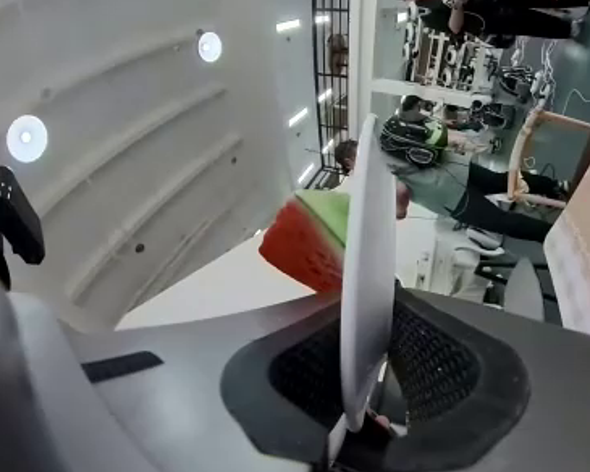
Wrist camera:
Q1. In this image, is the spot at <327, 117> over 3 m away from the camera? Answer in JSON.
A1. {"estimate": true}

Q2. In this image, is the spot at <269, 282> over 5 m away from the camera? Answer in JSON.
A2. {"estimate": false}

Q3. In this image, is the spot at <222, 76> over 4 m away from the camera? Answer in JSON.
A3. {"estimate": true}

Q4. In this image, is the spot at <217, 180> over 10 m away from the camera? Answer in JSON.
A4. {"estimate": false}

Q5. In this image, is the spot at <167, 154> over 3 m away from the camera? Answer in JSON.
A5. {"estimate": true}

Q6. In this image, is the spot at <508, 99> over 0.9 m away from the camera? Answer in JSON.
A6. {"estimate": true}

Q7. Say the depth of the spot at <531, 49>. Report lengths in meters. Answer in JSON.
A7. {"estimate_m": 1.33}

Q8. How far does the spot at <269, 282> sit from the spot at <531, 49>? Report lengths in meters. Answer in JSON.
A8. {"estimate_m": 4.09}

